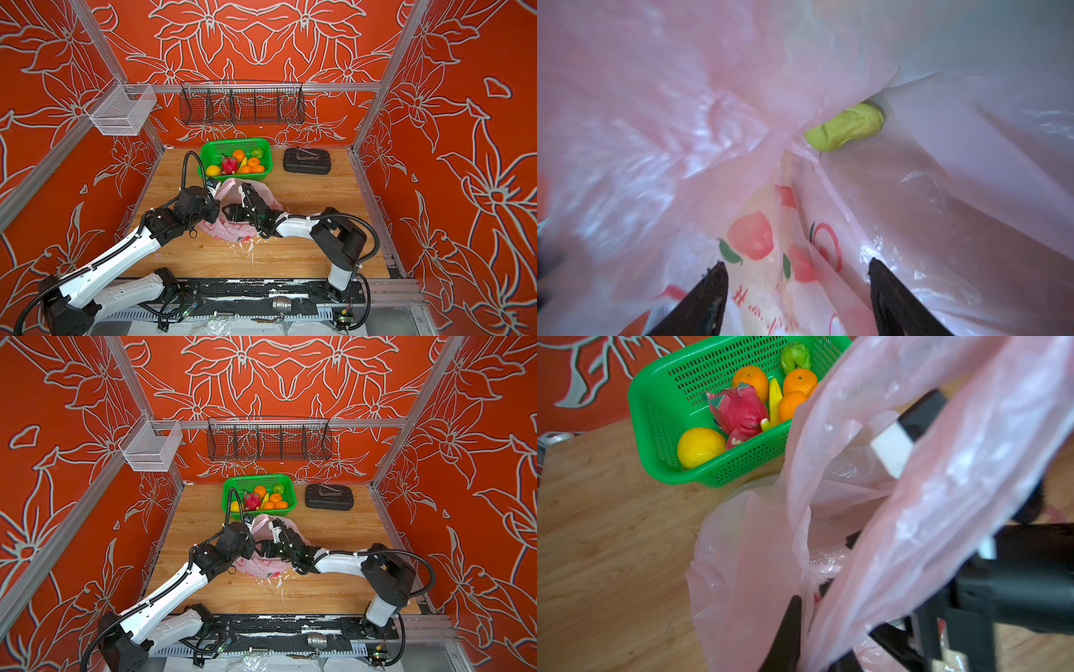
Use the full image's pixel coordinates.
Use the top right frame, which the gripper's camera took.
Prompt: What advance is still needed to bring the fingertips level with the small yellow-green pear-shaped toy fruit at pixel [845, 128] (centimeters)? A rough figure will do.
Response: 13

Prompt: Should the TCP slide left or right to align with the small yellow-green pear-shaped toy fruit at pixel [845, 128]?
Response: right

